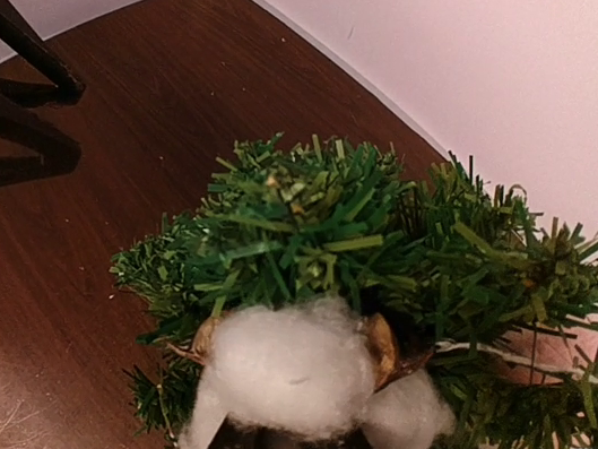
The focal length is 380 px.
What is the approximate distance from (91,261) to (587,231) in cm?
58.0

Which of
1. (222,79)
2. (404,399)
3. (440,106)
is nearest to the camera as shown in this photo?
(404,399)

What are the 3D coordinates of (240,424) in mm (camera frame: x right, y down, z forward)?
(-12, 44, 75)

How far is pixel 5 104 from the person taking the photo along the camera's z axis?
10.2 cm

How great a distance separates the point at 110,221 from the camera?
33.1 cm

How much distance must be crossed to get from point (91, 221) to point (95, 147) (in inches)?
3.41

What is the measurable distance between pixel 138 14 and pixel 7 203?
13.22 inches

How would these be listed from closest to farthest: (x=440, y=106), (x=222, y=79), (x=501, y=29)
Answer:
1. (x=501, y=29)
2. (x=222, y=79)
3. (x=440, y=106)

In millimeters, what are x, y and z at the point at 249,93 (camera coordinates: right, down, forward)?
(-60, -159, 445)

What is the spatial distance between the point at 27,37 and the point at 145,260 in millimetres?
118

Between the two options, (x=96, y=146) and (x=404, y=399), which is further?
(x=96, y=146)

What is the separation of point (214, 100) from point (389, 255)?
385 millimetres

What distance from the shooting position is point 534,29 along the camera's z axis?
0.330 m

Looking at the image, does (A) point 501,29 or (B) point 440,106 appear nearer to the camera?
(A) point 501,29

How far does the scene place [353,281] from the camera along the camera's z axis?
87mm

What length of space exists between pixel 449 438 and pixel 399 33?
19.15 inches

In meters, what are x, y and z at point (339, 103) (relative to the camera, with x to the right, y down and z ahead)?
(0.053, -0.156, 0.478)

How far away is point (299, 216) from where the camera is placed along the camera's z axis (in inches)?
3.64

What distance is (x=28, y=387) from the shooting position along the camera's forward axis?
24.6 centimetres

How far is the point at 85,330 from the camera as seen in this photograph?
283mm

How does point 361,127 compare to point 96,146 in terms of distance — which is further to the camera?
point 361,127

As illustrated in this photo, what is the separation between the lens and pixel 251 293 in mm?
88

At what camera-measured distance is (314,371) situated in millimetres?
74
